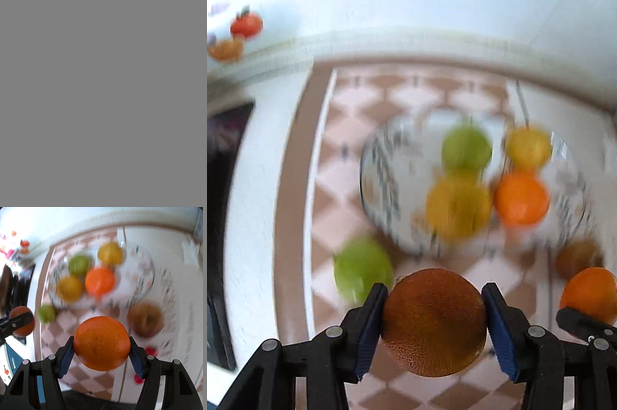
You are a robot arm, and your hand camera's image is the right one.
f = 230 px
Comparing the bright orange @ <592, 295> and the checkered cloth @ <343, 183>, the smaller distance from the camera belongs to the bright orange.
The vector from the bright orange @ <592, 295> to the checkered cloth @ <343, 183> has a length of 268 mm.
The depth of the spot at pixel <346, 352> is 65 mm.
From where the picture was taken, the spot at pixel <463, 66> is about 321 mm away.
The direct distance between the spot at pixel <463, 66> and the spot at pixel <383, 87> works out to 140 mm.
